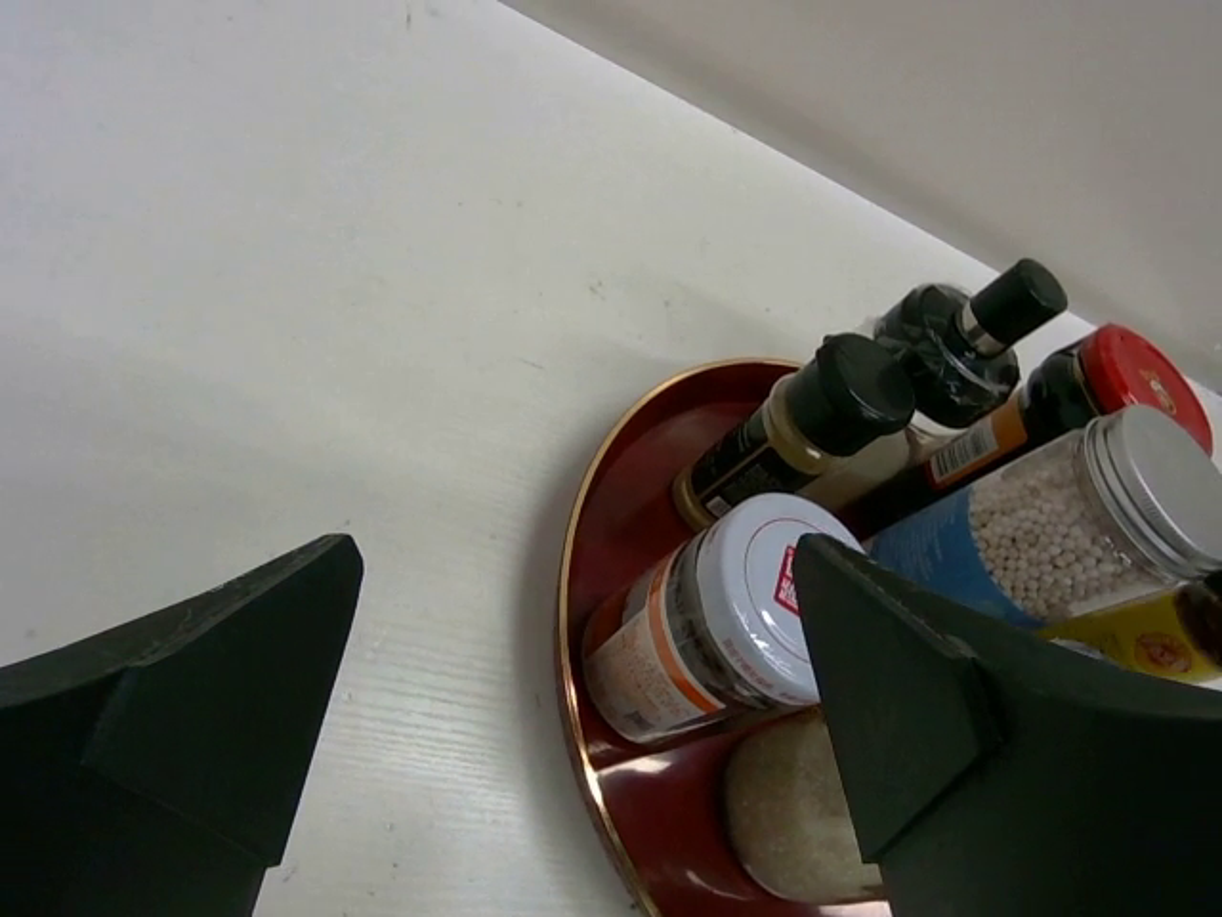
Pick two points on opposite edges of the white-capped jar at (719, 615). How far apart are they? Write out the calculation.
True size ≈ 5.5 cm
Edge pixels: (674, 553), (788, 709)
Apparent size = √((788 - 674)² + (709 - 553)²) = 193 px
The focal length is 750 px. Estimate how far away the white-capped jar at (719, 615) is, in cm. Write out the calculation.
Depth = focal length · true size / apparent size = 750 · 5.5 / 193 = 21.4 cm
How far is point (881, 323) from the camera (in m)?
0.304
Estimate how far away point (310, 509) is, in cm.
26.1
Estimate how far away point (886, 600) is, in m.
0.103
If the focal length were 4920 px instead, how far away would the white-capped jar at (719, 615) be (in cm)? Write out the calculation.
Depth = focal length · true size / apparent size = 4920 · 5.5 / 193 = 140.2 cm
